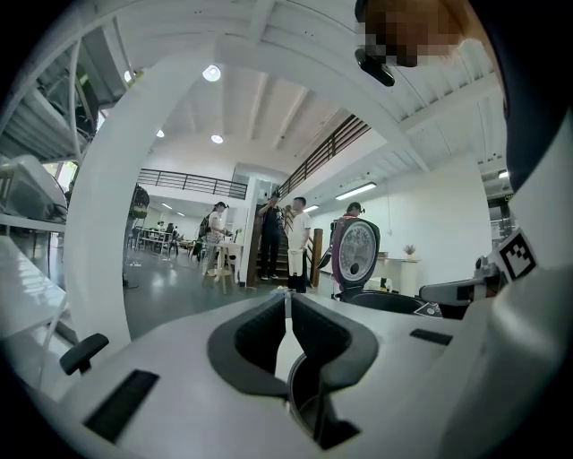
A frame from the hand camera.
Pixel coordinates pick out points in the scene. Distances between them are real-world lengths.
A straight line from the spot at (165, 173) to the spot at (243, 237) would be 519 cm long.
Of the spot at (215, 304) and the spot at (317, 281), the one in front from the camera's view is the spot at (215, 304).
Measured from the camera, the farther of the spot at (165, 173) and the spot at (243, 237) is the spot at (165, 173).
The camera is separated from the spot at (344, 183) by 318 cm.
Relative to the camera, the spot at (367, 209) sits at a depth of 307 cm.
